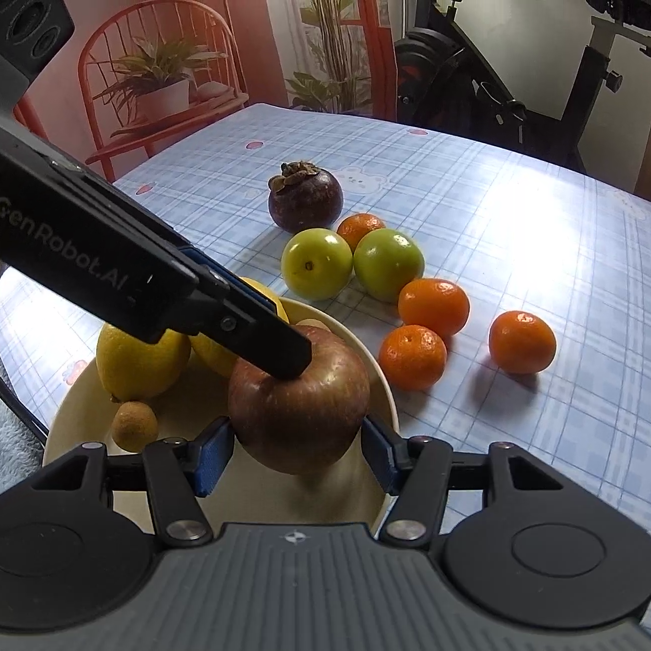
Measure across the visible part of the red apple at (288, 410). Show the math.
Real span ≈ 5.2 cm
Opposite edges: (239, 440), (365, 365)
Apparent span = √((365 − 239)² + (440 − 365)²) = 147 px
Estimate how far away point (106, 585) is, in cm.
4.0
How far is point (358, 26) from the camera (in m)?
0.815
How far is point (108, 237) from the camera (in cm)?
6.7
